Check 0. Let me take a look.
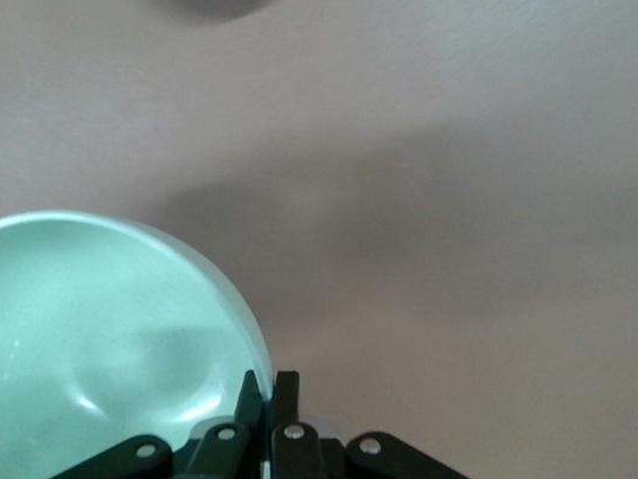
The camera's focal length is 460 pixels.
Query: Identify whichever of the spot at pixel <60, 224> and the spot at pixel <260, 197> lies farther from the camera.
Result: The spot at pixel <260, 197>
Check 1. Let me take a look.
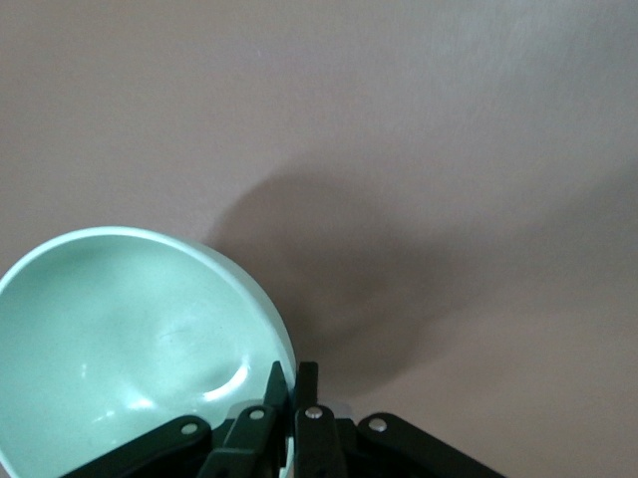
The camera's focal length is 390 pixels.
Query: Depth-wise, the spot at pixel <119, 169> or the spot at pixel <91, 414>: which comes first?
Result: The spot at pixel <91, 414>
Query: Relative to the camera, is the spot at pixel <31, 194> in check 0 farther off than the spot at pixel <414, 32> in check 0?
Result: Yes
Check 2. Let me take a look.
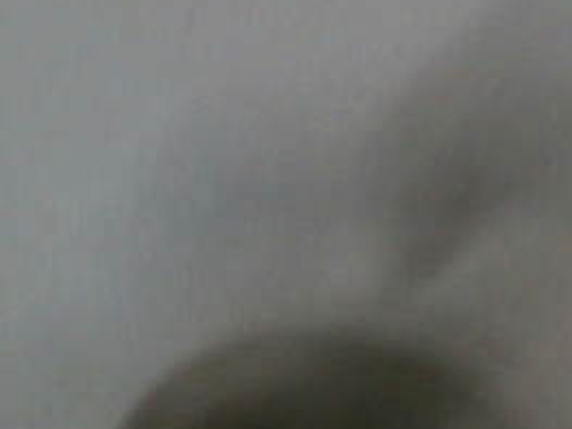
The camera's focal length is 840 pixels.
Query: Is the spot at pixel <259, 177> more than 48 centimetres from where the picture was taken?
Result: No
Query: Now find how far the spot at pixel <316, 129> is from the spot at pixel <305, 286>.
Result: Approx. 4.2 centimetres
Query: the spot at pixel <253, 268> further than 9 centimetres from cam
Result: Yes
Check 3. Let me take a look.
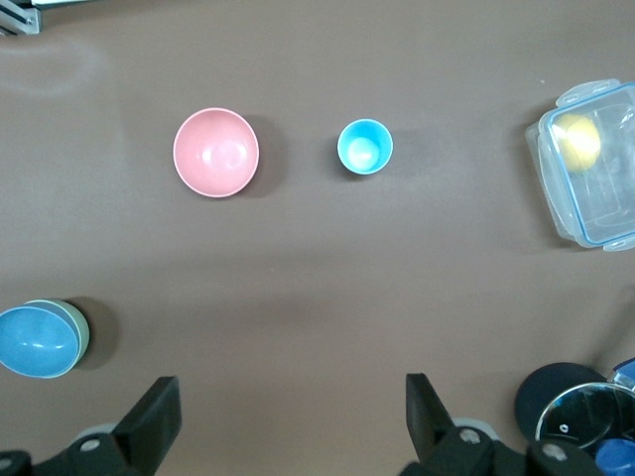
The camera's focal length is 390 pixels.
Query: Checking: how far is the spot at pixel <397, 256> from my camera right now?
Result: Approx. 62.8 centimetres
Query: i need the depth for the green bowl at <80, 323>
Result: Approx. 64.8 centimetres
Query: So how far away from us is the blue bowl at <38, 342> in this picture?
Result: Approx. 66.0 centimetres
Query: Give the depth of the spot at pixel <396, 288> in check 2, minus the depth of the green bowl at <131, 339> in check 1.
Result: 3.2 centimetres
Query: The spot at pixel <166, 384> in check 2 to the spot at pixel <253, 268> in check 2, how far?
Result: Approx. 4.3 centimetres
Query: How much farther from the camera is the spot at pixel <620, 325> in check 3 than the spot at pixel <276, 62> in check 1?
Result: 40.5 centimetres
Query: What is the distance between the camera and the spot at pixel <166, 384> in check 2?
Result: Approx. 23.9 centimetres
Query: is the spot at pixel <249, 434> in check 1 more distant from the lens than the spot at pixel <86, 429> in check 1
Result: No
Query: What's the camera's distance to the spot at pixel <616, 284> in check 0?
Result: Approx. 30.9 centimetres
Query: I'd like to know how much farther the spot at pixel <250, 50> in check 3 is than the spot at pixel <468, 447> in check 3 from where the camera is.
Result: Approx. 51.8 centimetres
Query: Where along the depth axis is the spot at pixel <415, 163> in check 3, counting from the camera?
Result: Approx. 61.2 centimetres
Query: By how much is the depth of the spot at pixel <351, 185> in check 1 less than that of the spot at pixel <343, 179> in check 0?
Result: 10.8 centimetres
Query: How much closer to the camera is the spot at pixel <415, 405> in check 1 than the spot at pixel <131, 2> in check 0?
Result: 7.3 centimetres
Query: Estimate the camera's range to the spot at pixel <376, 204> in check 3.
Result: Approx. 62.3 centimetres
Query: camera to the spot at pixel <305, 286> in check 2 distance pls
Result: Approx. 22.2 centimetres
